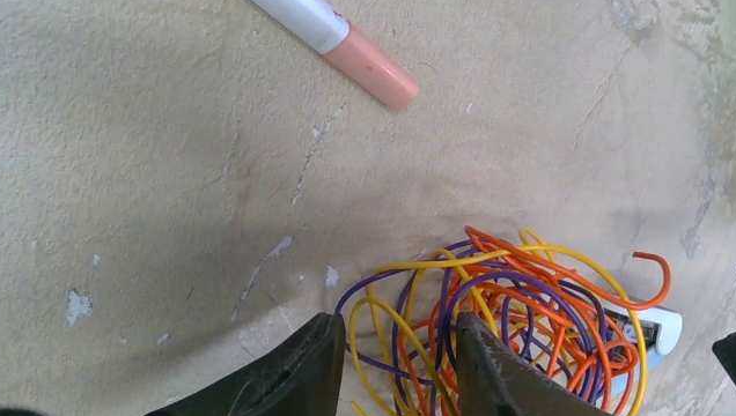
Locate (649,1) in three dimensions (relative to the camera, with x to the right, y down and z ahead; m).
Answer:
(0.139, -0.102, 0.237)

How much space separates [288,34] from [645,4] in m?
0.188

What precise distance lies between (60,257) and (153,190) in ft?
0.086

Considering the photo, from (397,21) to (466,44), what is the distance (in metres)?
0.031

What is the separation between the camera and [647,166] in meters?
0.264

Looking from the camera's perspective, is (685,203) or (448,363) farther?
(685,203)

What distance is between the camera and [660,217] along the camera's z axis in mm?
284

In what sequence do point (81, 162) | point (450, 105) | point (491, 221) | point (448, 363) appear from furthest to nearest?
point (491, 221) → point (450, 105) → point (448, 363) → point (81, 162)

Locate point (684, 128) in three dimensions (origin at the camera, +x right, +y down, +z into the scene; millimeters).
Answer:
(189, -48, 280)

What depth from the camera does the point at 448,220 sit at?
19.2 cm

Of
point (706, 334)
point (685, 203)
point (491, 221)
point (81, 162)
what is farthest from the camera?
point (706, 334)

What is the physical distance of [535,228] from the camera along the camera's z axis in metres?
0.221

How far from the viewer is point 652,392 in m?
0.326

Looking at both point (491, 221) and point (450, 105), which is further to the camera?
point (491, 221)

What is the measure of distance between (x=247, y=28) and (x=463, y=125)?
8.4 centimetres

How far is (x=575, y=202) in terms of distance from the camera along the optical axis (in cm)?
23.5

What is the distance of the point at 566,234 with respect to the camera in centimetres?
23.5

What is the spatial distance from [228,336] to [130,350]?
0.026 meters

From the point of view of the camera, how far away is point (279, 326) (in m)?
0.162

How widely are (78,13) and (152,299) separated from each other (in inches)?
2.81

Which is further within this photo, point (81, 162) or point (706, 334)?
point (706, 334)

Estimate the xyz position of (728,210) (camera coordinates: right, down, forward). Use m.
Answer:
(0.265, 0.001, 0.337)

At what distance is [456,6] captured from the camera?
176 millimetres
